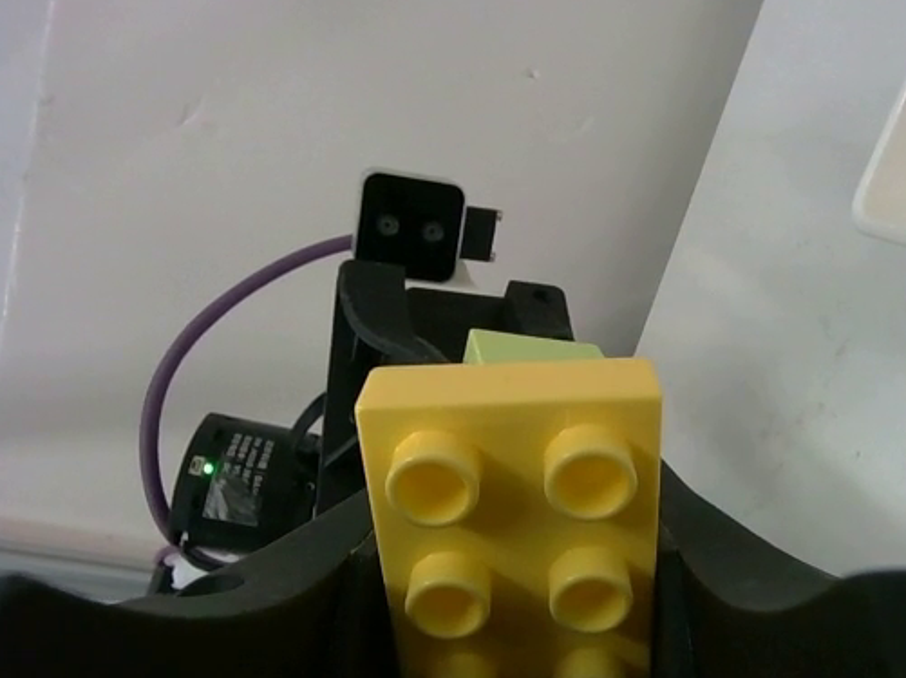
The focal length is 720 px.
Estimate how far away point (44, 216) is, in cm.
58.8
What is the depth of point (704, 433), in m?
0.530
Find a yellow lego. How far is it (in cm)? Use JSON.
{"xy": [510, 470], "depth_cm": 7.6}
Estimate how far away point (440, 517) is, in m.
0.076
